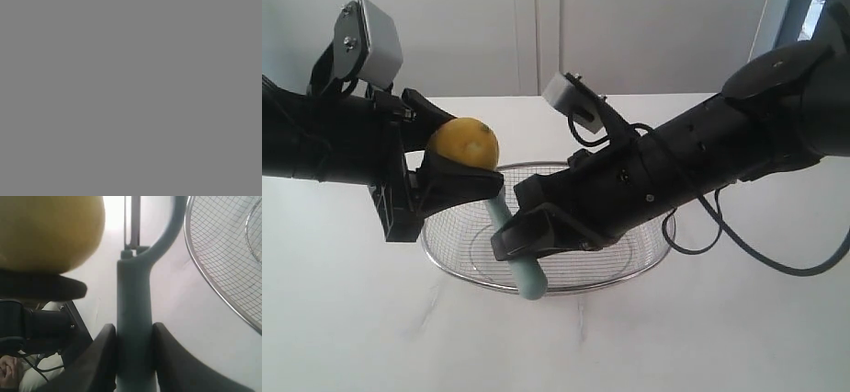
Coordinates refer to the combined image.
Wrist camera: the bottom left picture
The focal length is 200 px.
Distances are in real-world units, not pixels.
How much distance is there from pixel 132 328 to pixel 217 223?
0.779 ft

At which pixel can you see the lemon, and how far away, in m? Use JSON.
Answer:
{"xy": [49, 232], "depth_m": 0.077}

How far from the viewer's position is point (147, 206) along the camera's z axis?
39.6cm

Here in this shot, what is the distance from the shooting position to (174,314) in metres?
0.306

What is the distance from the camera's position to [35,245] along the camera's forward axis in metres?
0.078

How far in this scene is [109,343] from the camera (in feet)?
0.311

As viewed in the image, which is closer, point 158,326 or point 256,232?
point 158,326

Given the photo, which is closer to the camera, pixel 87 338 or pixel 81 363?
pixel 81 363

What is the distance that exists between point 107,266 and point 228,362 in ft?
0.990

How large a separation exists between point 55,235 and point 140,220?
0.345m

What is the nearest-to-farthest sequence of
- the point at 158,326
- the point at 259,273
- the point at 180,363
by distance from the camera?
the point at 180,363 → the point at 158,326 → the point at 259,273

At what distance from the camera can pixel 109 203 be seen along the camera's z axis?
49.6cm

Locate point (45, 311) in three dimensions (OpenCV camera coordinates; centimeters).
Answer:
(-18.7, 5.7, 44.5)

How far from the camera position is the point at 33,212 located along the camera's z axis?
0.236 ft

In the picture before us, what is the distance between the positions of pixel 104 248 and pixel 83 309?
15.3 cm

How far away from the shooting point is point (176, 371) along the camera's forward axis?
0.069 meters

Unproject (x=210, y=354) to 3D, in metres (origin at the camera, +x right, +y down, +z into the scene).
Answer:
(0.101, 0.086, 0.258)

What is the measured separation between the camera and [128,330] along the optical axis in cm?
10.0
